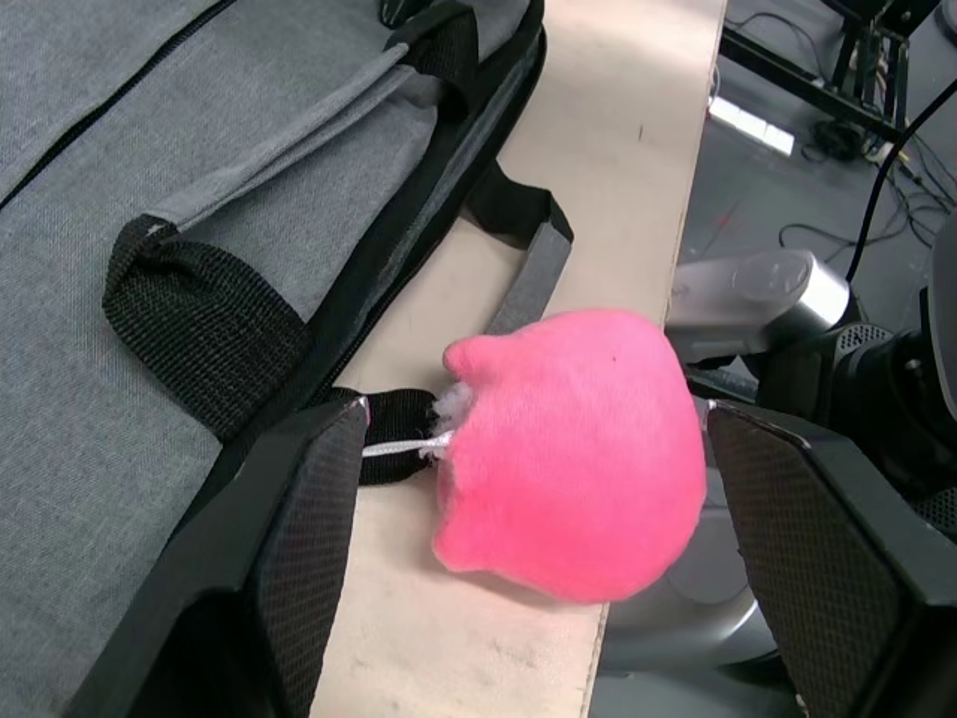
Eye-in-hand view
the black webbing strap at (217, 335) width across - 3.7cm
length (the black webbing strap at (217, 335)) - 5.7cm
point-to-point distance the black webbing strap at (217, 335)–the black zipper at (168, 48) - 11.3cm
